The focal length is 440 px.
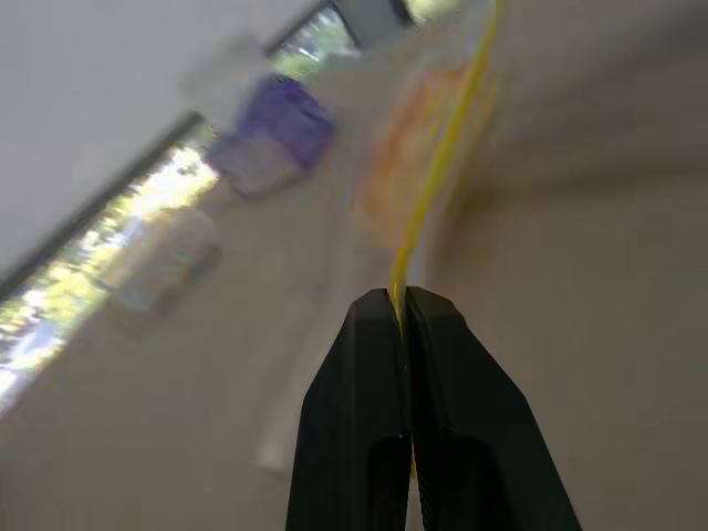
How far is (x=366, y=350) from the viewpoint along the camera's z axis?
72 millimetres

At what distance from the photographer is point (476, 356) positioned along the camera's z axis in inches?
2.78

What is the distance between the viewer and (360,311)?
0.271 ft

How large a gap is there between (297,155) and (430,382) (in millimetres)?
344

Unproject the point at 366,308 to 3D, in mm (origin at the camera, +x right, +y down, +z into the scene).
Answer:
(2, 8, 85)

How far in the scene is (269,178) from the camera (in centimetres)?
41.5

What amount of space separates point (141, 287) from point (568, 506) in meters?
0.394

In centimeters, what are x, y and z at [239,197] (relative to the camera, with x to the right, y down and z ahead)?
(-12.9, -8.0, 48.8)

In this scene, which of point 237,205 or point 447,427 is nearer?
point 447,427

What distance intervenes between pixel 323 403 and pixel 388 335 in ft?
0.054

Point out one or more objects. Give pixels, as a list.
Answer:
- orange snack (412, 149)

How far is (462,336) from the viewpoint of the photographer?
0.074m

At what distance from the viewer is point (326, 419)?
6.3cm

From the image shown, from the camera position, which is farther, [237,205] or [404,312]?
[237,205]

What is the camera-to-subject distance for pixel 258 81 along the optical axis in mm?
398

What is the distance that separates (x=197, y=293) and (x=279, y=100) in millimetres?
184

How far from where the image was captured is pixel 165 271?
1.267ft

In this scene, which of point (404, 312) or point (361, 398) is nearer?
point (361, 398)
